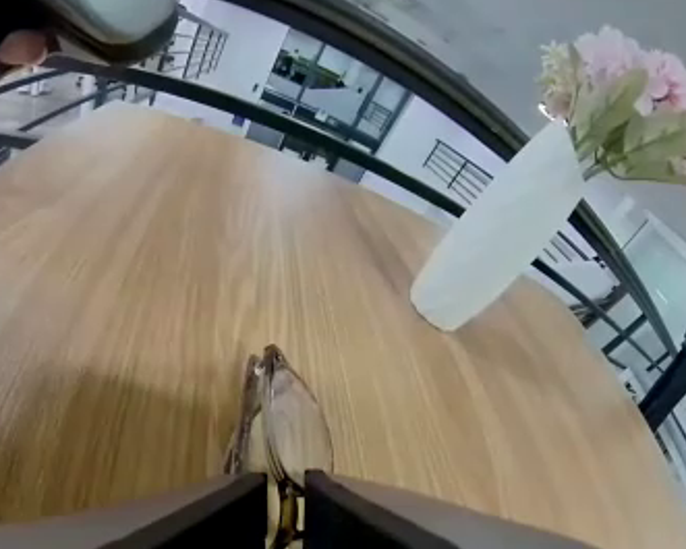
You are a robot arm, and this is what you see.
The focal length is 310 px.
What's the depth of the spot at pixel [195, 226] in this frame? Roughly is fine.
0.22 m.
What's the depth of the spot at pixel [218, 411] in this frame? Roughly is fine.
0.12 m.
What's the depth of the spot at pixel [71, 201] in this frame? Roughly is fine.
0.17 m.
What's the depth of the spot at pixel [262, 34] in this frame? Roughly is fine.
4.43 m.
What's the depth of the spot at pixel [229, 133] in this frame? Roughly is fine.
0.44 m.
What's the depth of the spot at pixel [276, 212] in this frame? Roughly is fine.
0.30 m.
